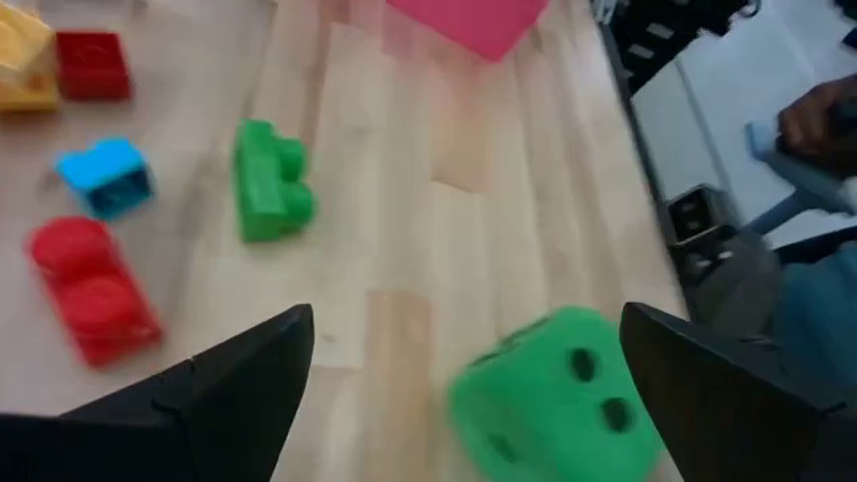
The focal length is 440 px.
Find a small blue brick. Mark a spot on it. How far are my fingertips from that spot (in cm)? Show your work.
Where the fingertips would meet: pixel (472, 321), depth ≈ 11.0 cm
Small blue brick: pixel (102, 172), depth ≈ 20.1 cm
Forward = object depth − fingertip depth = 20.1 − 11.0 = 9.1 cm
Right of the fingertips ≈ -16.5 cm
Down from the fingertips ≈ -5.3 cm
Total distance = √(forward² + right² + down²) = √(9.1² + (-16.5)² + (-5.3)²) = 19.6 cm
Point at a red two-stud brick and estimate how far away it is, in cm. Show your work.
Pixel: (90, 59)
Edges: (94, 32), (94, 99)
Size in the image = 99 − 32 = 67 px
True size ≈ 3.6 cm
Depth = focal length × true size ÷ size in the image = 440 × 3.6 ÷ 67 = 23.6 cm
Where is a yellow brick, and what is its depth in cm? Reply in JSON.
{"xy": [34, 95], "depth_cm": 21.7}
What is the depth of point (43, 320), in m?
0.19
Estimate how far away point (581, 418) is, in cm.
18.7
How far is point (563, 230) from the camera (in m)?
0.35
